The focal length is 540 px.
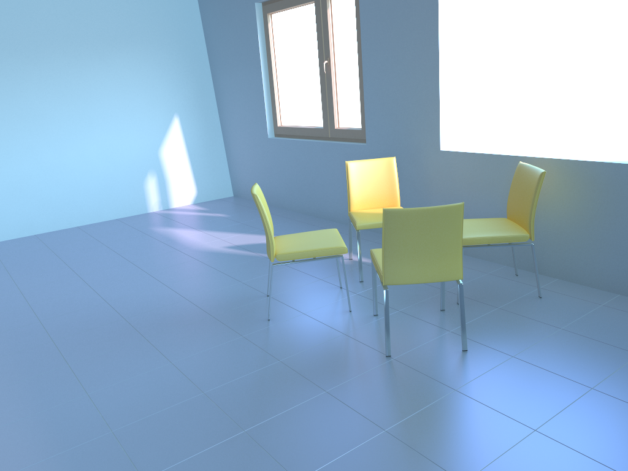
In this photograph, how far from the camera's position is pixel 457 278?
7.99 feet

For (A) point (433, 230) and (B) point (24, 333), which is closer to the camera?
(A) point (433, 230)

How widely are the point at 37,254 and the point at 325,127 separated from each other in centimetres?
270

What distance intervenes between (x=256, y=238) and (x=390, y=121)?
4.80 feet

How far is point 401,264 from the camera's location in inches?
94.8

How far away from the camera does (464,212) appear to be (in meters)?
3.67

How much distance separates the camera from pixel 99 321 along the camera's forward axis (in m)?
3.15

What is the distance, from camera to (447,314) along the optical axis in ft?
9.41

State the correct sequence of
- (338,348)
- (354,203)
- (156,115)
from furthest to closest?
1. (156,115)
2. (354,203)
3. (338,348)

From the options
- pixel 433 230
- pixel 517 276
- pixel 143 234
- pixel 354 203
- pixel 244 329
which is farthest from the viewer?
pixel 143 234

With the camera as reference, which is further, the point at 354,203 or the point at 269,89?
the point at 269,89

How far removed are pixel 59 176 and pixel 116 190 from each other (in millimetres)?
552

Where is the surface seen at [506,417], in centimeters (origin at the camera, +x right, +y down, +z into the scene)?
(71, 67, 200)

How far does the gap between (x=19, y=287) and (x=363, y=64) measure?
2981 millimetres

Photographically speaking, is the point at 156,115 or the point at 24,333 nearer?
the point at 24,333

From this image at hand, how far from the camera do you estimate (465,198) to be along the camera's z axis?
364cm

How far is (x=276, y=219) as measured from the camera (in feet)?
16.8

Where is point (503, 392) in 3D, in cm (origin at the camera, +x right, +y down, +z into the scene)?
(75, 62, 216)

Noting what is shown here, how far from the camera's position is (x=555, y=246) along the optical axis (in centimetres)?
318

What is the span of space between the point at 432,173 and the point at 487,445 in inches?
90.4

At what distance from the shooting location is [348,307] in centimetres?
306

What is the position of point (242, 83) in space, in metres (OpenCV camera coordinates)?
(-0.74, -1.58, 5.64)

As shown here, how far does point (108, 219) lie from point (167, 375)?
3.59 metres
